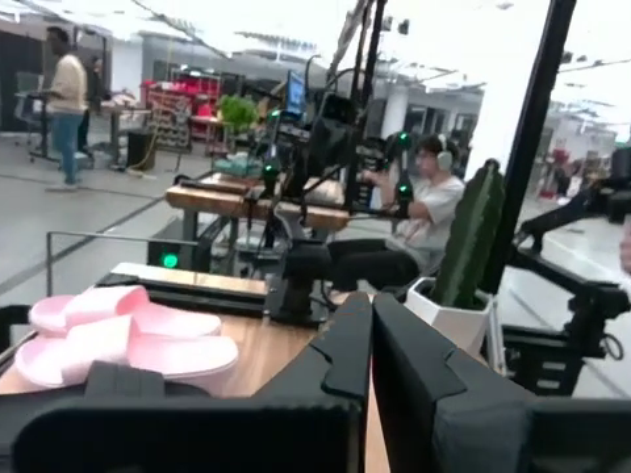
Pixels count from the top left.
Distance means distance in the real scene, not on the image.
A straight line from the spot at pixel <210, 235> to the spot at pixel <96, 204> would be 279cm long.
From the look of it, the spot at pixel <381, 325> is 9cm from the camera.
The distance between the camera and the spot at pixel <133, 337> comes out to 54cm.
